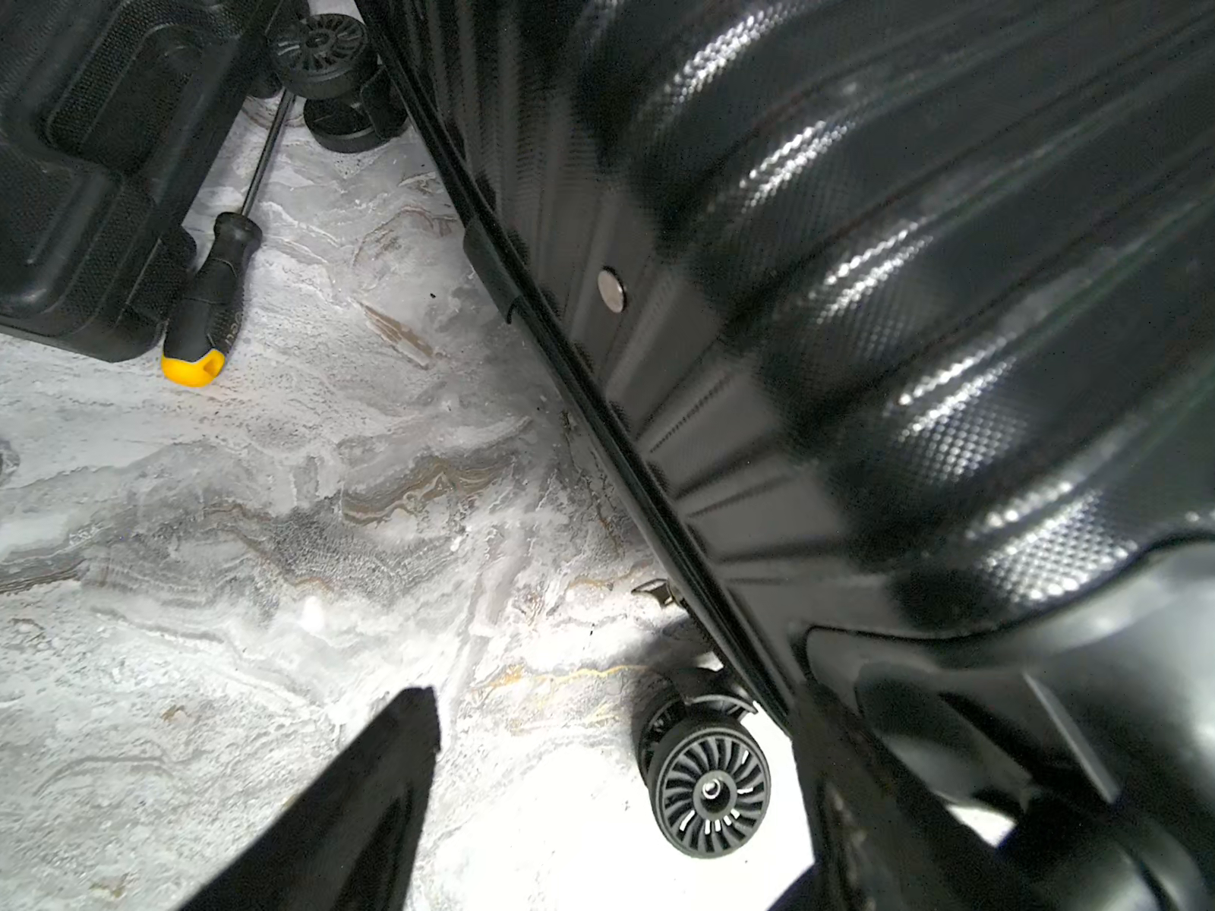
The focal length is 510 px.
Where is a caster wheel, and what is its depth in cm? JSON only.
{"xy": [708, 780], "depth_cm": 22.3}
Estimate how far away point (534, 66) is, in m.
0.098
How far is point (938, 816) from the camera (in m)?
0.064
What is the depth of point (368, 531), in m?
0.257
